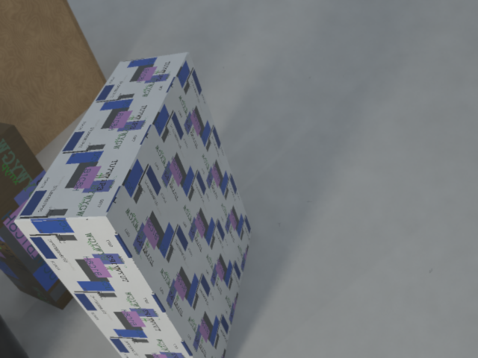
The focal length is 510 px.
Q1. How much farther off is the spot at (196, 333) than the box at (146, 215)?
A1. 6.3 cm.

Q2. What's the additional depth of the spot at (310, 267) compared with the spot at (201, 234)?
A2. 8.1 cm.

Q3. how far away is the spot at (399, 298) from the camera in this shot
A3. 43.2 cm.

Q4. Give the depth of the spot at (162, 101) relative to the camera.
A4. 34.9 cm.

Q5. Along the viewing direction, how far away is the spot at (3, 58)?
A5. 68.7 cm.

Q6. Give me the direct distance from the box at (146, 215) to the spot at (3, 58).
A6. 49.0 cm.

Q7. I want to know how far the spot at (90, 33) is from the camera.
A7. 106.1 cm.

